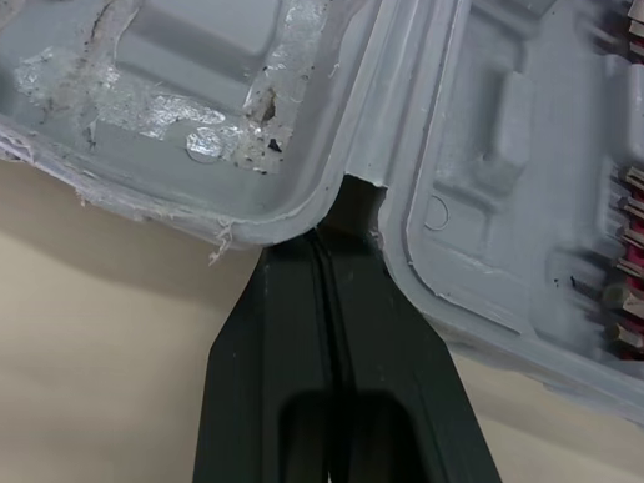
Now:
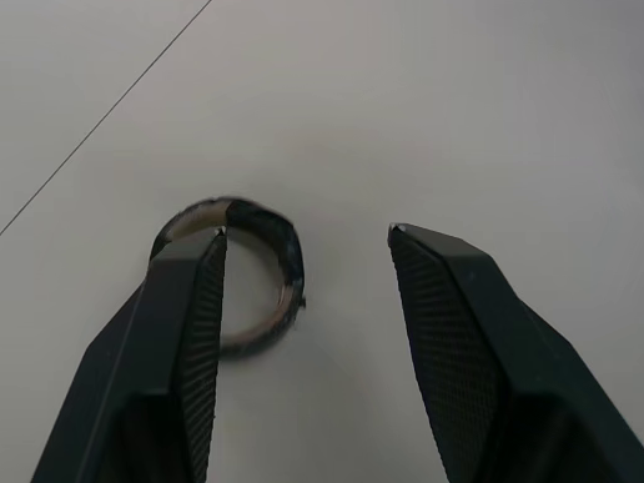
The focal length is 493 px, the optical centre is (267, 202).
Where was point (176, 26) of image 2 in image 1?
out of view
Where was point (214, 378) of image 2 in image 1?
on the gripper
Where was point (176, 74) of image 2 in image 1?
out of view
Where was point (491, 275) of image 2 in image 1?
on the gripper
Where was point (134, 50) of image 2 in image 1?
out of view
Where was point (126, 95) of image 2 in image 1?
out of view
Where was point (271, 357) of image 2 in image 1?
out of view
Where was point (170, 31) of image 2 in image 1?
out of view
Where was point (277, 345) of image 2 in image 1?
out of view
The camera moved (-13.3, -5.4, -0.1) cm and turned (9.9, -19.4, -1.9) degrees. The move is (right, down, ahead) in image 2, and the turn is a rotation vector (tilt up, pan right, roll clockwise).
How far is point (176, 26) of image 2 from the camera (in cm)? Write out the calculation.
In image 1: out of view, so can't triangulate
Estimated depth ~ 19.4 cm
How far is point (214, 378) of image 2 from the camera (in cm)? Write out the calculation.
In image 1: it moves with the camera, so can't triangulate
Estimated depth ~ 7.5 cm
